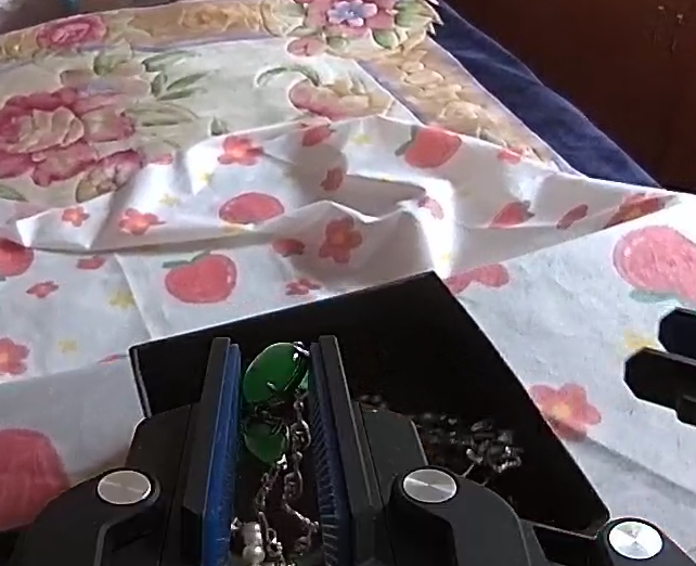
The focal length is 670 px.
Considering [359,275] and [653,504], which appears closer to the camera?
[653,504]

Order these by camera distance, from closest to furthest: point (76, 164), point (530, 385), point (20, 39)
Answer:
point (530, 385)
point (76, 164)
point (20, 39)

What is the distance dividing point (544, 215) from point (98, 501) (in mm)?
626

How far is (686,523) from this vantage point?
0.833 feet

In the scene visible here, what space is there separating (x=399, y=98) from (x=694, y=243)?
74.6 cm

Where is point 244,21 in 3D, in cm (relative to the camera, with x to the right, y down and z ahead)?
(-19.7, -50.8, 121.8)

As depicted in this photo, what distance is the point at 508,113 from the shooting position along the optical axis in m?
1.05

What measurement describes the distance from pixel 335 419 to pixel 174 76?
1083 millimetres

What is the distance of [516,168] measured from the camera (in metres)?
0.73

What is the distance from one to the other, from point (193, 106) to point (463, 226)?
51.9cm

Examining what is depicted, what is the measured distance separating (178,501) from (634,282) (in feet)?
1.13

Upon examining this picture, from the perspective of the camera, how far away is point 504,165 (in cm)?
74.3

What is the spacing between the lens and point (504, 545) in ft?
0.23

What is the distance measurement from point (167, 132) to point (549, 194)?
1.855 feet

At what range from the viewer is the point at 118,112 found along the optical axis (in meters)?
0.98

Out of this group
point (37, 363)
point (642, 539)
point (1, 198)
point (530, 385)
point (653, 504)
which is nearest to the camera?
point (642, 539)

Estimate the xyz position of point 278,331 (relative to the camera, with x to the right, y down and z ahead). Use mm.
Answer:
(-26, 19, 255)

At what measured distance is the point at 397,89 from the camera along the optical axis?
3.576 feet

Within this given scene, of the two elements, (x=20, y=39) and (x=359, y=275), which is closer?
(x=359, y=275)

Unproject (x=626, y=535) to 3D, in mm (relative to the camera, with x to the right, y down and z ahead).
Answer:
(33, 30, 70)

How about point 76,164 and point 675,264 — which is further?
point 76,164

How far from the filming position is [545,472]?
0.727 feet

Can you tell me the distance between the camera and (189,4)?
1.23 meters
